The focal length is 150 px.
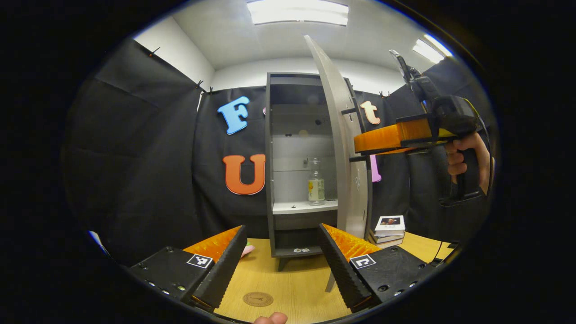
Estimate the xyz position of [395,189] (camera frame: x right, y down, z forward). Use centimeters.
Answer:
(86.1, 23.5, 87.5)

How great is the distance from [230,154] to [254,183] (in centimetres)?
28.0

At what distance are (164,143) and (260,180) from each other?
2.212 ft

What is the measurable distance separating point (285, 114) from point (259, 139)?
281 millimetres

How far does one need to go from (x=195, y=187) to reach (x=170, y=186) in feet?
0.69

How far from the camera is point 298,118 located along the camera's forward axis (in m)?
0.78

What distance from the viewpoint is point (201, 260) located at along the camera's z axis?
0.06 meters

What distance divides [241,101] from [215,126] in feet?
0.99

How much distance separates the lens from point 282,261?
428 mm

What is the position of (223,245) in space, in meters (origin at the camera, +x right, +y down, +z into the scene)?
(-0.053, 0.080, 0.095)

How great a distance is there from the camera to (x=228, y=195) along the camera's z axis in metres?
0.86

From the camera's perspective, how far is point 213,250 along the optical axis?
8.4 centimetres

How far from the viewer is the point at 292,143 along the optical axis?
747mm

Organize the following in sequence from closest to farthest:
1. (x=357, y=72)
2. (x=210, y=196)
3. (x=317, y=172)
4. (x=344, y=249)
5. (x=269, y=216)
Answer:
1. (x=344, y=249)
2. (x=269, y=216)
3. (x=317, y=172)
4. (x=210, y=196)
5. (x=357, y=72)

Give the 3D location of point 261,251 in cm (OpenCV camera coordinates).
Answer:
(-12.8, 52.8, 61.8)

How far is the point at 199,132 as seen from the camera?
0.90 m

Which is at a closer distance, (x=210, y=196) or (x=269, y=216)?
(x=269, y=216)

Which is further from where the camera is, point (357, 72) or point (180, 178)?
point (357, 72)

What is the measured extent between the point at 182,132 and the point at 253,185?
2.075 ft

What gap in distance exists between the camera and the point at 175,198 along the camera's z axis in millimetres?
673

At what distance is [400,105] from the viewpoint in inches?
32.85

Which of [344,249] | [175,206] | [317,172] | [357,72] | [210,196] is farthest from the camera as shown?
[357,72]

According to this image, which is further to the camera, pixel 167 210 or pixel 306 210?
pixel 167 210
